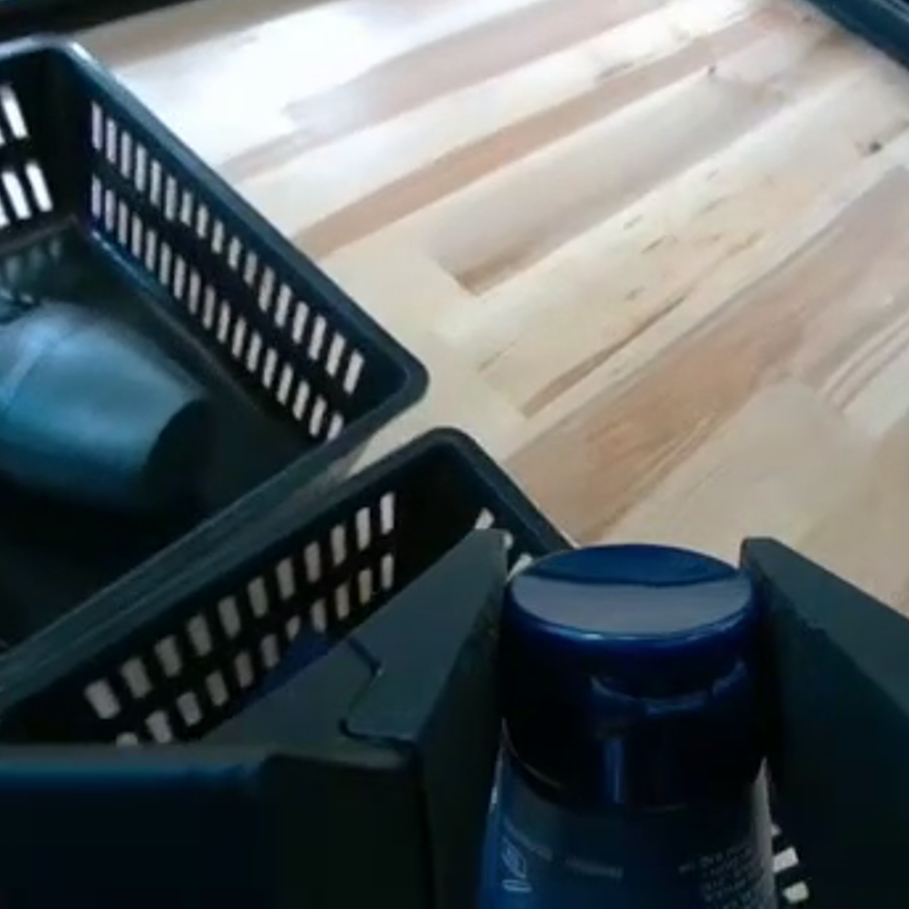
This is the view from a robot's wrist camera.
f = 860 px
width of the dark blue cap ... 1.0 inches
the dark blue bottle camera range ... 3.3 inches
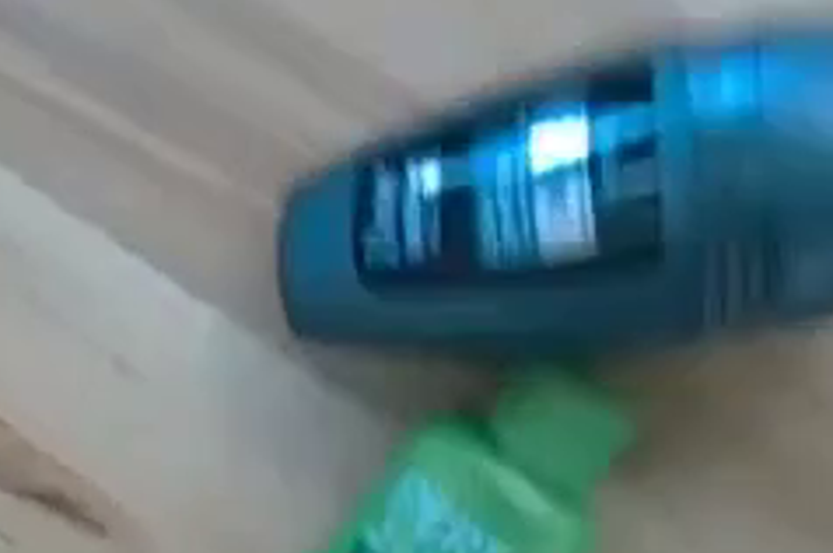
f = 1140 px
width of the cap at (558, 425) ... 0.8 inches
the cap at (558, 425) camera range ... 7.2 inches
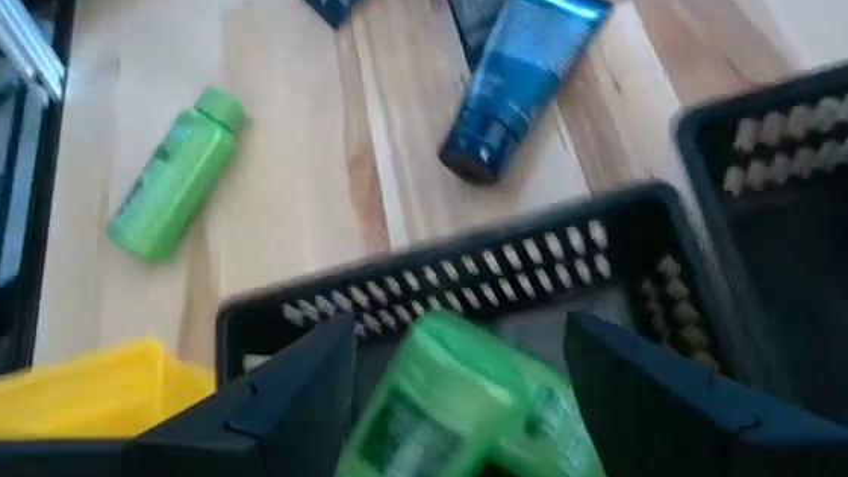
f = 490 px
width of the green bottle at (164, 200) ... 1.3 inches
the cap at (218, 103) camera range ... 10.2 inches
